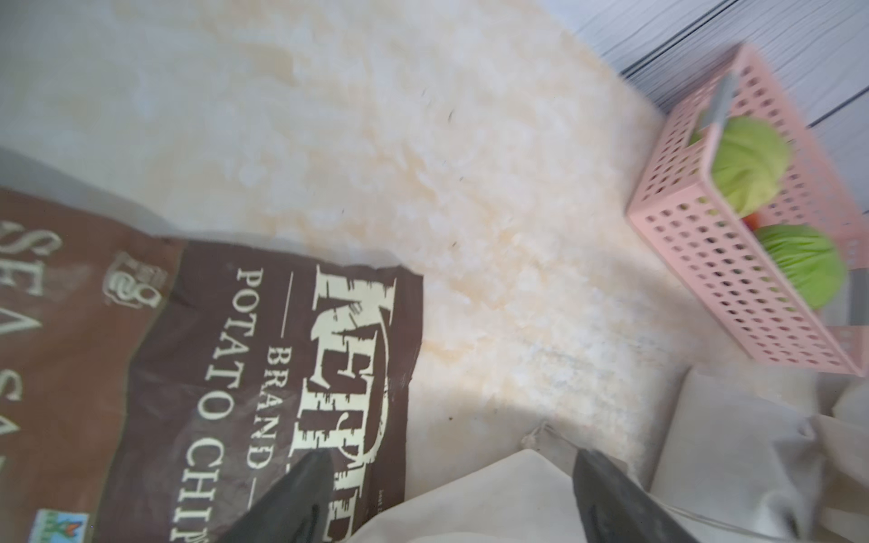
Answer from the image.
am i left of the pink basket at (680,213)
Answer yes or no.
Yes

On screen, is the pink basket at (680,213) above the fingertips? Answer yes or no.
Yes

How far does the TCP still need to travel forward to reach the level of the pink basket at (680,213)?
Around 0.209 meters

